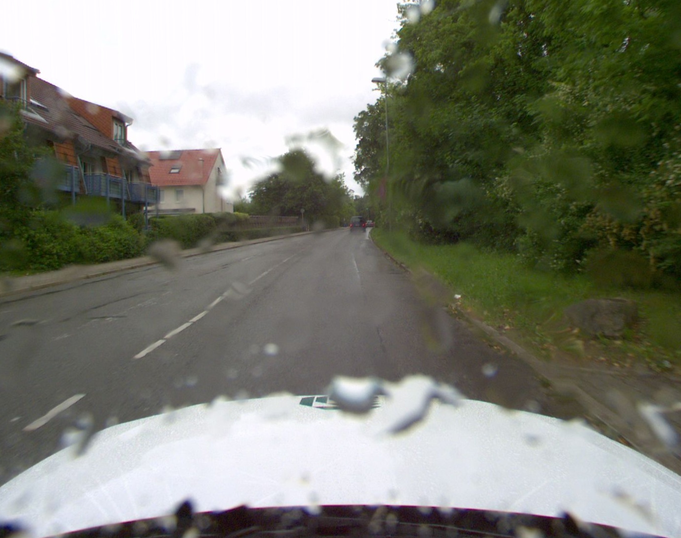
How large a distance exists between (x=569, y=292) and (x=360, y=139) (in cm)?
4613

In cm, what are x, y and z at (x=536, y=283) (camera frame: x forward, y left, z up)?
(799, -319, -20)

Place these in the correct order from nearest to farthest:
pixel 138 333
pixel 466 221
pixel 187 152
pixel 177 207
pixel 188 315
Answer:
pixel 138 333
pixel 188 315
pixel 466 221
pixel 177 207
pixel 187 152

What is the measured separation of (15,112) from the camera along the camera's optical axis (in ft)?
52.1

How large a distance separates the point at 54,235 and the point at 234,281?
9032mm

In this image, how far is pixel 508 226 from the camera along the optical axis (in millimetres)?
12750

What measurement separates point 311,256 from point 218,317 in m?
12.0

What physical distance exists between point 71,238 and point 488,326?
16.2 metres

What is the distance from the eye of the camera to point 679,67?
6.00m

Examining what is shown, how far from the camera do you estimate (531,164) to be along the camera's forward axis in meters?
11.3

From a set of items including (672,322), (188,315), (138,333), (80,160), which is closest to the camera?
(672,322)

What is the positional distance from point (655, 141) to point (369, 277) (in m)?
6.85

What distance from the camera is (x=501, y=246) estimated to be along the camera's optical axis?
12.8 metres

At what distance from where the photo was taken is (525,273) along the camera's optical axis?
29.9 feet

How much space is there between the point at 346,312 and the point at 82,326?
4.04m

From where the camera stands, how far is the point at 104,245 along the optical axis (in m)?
19.5

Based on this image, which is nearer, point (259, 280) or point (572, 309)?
point (572, 309)

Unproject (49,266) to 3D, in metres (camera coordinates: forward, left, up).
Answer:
(16.42, 10.02, 0.12)

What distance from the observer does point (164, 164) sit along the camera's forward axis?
5100cm

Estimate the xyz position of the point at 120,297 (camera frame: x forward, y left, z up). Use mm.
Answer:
(10275, 4699, -580)

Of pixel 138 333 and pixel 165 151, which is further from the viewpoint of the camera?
pixel 165 151

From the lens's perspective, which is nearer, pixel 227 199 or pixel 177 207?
pixel 177 207

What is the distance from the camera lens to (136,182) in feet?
105
